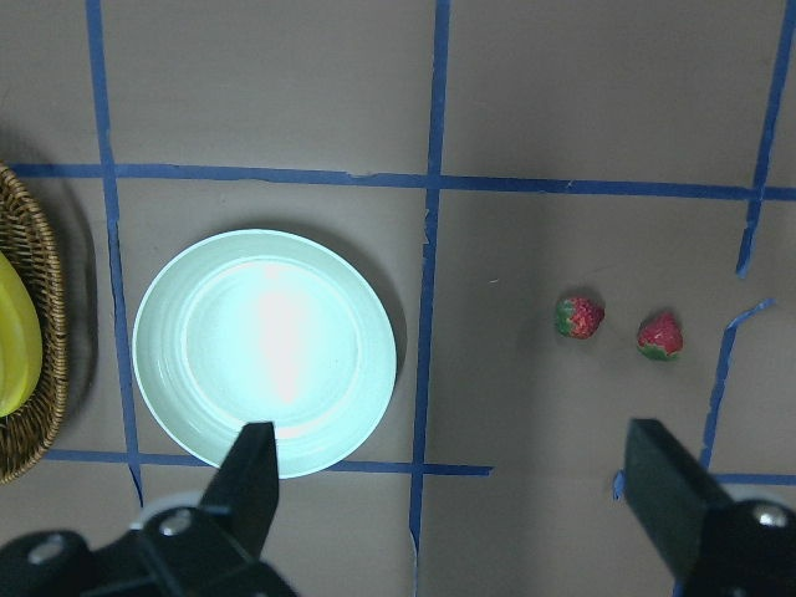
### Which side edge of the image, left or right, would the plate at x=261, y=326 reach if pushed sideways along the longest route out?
right

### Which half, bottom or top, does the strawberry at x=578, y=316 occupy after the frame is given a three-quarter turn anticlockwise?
bottom

